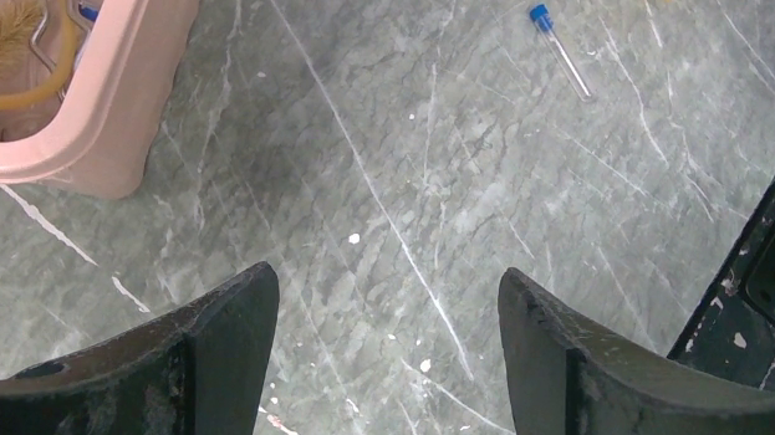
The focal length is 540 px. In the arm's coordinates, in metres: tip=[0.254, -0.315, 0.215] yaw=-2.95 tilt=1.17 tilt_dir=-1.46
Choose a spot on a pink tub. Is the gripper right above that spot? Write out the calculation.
Pink tub: at (115, 71)
Where the gripper would land: (339, 323)
Offset right in the image: about -0.101 m
Offset up in the image: about 0.086 m
Image right, in the arm's axes = (cos(yaw), sin(yaw)) = (cos(-2.95), sin(-2.95)) = (-0.982, -0.190)
Image up, in the arm's axes = (-sin(yaw), cos(yaw)) = (0.190, -0.982)
Move = offset right * image right + offset up * image up = -0.101 * (-0.982, -0.190) + 0.086 * (0.190, -0.982) = (0.116, -0.065) m
Goal = tip + move = (0.254, -0.315) + (0.116, -0.065) = (0.370, -0.380) m
Length of the move = sqrt(0.116^2 + (-0.065)^2) = 0.133 m
Lined up (within 0.02 m)? 0.133 >= 0.02, so no
